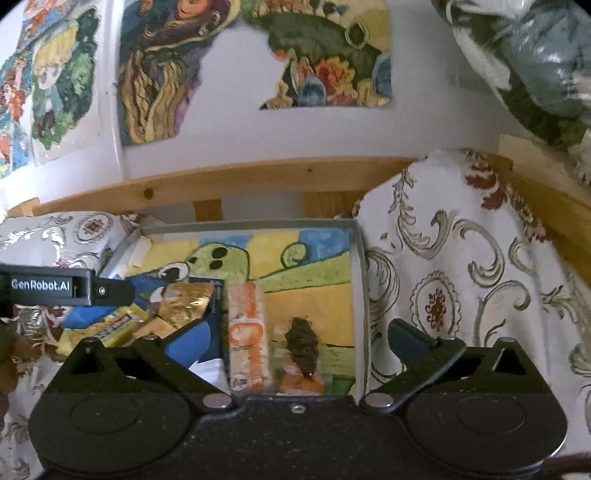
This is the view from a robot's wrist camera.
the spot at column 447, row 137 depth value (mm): 447
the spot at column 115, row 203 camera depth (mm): 426
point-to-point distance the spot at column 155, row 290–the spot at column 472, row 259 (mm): 374
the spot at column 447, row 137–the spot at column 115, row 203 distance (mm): 646
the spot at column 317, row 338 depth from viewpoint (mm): 260
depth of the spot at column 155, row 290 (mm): 335
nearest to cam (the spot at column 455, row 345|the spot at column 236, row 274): spot at column 455, row 345
